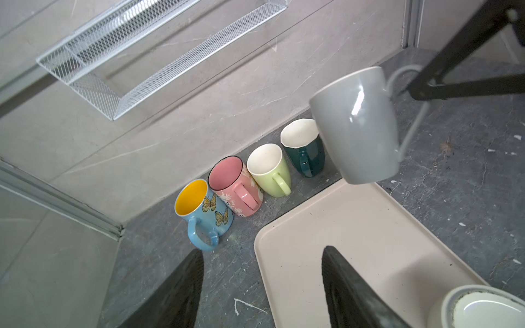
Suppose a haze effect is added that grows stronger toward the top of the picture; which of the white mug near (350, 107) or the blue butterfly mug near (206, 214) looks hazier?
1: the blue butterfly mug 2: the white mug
2: the white mug

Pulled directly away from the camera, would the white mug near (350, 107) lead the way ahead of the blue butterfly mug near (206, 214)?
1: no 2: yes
1: no

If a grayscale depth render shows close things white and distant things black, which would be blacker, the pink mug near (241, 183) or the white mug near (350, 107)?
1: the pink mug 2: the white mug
1: the pink mug

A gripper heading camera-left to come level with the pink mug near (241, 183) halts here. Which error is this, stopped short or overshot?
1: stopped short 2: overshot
1: stopped short

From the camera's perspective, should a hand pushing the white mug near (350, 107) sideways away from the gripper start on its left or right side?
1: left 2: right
1: left

